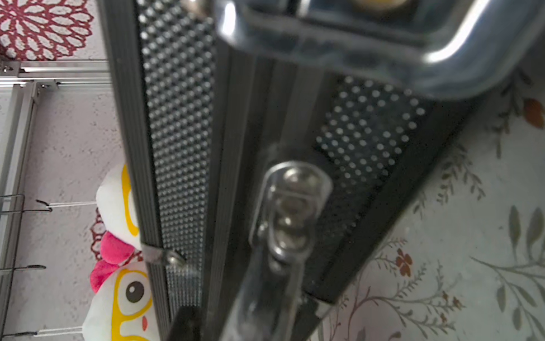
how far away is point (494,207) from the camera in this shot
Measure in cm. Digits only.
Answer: 16.2
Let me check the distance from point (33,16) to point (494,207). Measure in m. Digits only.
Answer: 0.561
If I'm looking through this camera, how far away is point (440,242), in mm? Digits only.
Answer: 195
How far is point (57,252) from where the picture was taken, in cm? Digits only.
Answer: 49.6
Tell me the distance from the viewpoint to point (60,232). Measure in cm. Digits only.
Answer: 50.4
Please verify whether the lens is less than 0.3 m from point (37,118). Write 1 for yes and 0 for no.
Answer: 0
